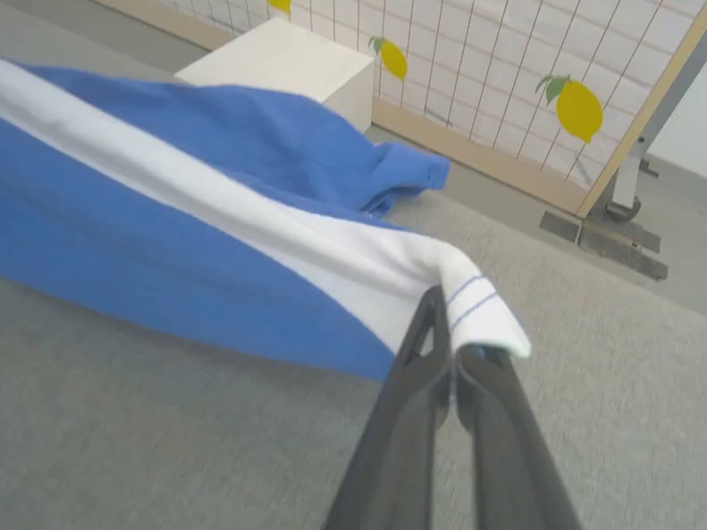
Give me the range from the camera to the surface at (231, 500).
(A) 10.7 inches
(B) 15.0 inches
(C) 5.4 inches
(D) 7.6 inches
(D)
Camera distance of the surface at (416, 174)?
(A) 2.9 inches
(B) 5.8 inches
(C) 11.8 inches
(C)
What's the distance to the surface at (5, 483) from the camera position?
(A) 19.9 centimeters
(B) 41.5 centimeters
(A)
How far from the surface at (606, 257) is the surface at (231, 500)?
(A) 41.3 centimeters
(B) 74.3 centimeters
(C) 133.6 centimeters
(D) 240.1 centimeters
(B)
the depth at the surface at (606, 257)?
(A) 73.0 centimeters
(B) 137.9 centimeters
(A)
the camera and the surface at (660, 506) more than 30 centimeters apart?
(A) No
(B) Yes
(A)
